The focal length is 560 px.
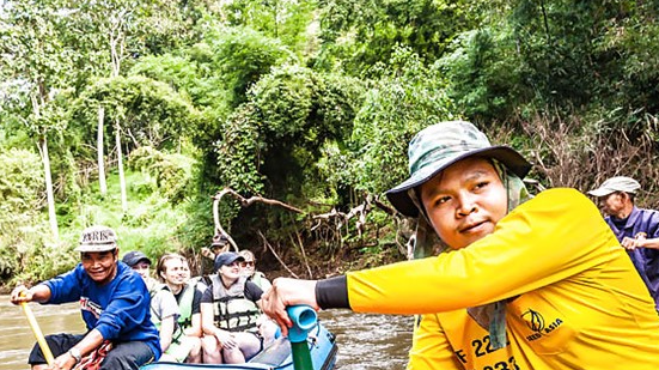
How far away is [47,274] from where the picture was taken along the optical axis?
17479mm

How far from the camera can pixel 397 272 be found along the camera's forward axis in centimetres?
134

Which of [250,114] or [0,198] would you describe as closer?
[250,114]

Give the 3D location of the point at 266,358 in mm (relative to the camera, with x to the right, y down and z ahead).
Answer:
(-529, 1433, 4473)

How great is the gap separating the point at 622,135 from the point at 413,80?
4.39 metres

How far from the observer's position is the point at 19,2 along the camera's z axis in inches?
765

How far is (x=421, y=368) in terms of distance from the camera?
5.58 ft

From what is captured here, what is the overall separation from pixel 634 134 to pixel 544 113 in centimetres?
152

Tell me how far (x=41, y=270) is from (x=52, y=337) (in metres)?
16.2

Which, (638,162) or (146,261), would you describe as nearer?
(146,261)

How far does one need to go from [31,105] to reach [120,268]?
63.5 feet

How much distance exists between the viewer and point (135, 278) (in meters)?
3.73

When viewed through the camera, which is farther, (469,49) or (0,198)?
(0,198)

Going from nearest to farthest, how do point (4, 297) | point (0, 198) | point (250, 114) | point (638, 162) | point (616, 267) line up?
point (616, 267)
point (638, 162)
point (250, 114)
point (4, 297)
point (0, 198)

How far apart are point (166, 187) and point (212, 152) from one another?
277 inches

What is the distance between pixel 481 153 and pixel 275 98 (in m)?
12.0

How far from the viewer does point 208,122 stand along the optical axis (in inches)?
573

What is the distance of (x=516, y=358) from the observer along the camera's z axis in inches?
58.7

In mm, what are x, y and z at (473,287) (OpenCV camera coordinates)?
(325, 241, 1327)

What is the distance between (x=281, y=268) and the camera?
14141 mm

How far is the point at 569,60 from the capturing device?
40.0 ft

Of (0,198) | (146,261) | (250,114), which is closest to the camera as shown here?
(146,261)

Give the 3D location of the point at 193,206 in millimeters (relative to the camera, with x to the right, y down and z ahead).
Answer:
(-3764, 593, 14979)
